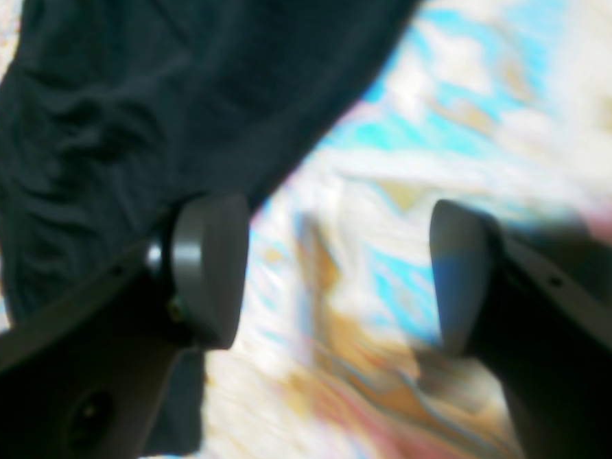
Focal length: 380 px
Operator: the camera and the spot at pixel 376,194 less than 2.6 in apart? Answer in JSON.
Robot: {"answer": false}
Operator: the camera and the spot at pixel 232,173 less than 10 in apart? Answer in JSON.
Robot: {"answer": true}
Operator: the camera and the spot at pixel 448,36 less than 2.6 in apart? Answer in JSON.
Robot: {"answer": false}
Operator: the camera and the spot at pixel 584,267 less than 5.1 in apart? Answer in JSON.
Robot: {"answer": true}
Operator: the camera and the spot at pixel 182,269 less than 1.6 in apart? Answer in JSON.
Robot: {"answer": false}
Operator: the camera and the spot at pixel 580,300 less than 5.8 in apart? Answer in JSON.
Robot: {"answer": true}
